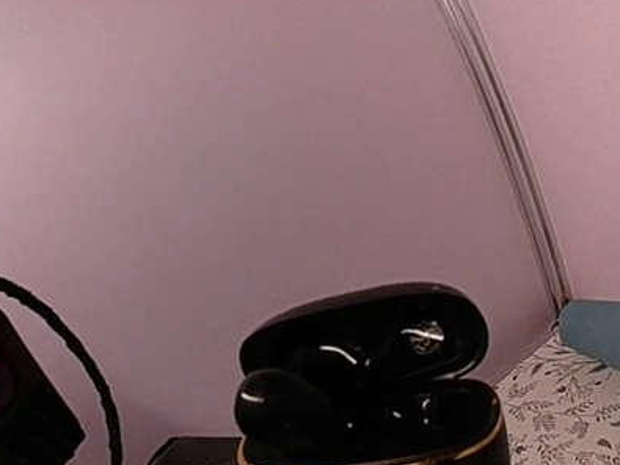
- the spot at (418, 236) camera depth (inches): 29
- the spot at (43, 49) camera depth (inches): 21
- the spot at (170, 285) camera depth (inches): 24
- the spot at (427, 459) camera depth (inches): 3
- the spot at (423, 29) camera depth (inches): 29
- the spot at (215, 237) camera depth (inches): 25
- distance camera to the spot at (338, 230) (inches): 27
- est. distance the spot at (427, 459) to the spot at (338, 230) (inches): 24
